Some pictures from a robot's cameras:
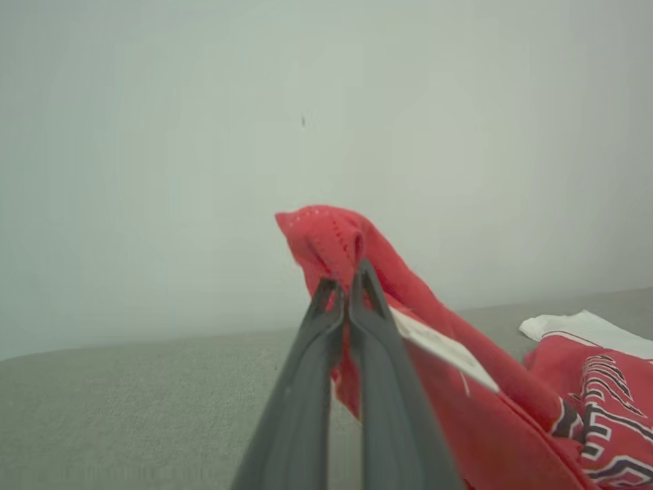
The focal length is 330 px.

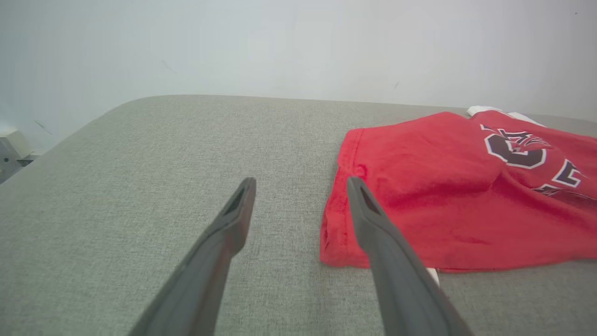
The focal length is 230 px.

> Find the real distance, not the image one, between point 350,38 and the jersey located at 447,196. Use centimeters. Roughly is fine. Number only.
48
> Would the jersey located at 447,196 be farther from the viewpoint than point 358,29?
no
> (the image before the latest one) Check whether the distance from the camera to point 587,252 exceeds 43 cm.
yes
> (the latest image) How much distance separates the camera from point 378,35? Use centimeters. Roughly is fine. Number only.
52
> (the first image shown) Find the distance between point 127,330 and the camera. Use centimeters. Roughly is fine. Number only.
55
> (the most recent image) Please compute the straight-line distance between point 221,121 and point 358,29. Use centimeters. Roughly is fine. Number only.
41
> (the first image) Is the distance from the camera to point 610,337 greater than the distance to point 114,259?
no
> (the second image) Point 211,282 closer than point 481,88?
yes
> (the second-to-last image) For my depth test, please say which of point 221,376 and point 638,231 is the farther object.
point 638,231
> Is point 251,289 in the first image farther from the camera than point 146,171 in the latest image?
yes
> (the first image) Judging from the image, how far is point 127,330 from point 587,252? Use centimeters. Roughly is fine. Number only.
89
